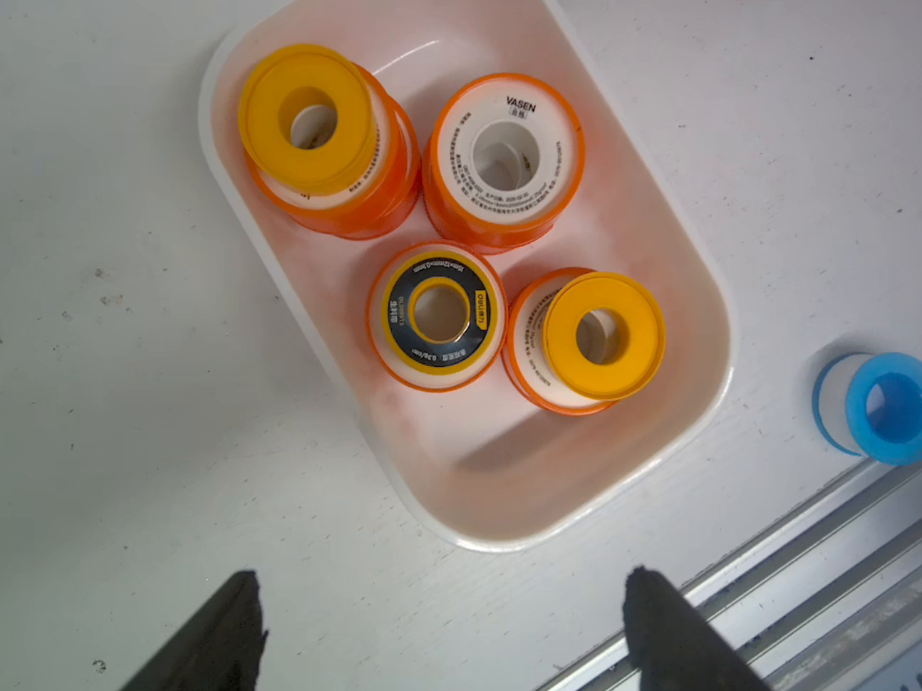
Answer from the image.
To be in line with the yellow spool located at (303, 88), the fingertips should slide 6.7 cm left.
To be in line with the orange spool located at (507, 142), the fingertips should slide 2.2 cm right.
